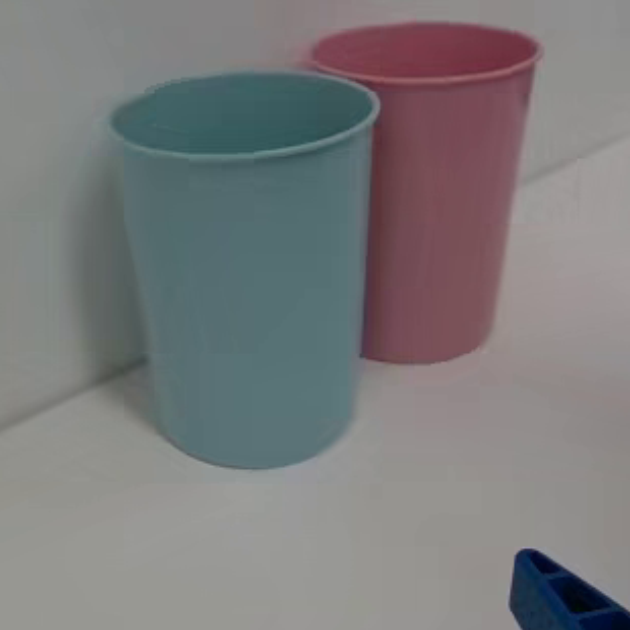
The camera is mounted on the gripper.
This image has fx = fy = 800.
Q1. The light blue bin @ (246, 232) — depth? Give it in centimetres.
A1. 43.5 centimetres.

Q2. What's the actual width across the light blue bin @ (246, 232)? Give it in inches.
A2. 5.5 inches.

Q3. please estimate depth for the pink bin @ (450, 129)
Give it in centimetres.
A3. 51.8 centimetres.

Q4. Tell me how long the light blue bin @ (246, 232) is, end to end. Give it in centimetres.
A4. 26.7 centimetres.

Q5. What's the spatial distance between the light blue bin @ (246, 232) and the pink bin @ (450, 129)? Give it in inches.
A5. 7.0 inches.

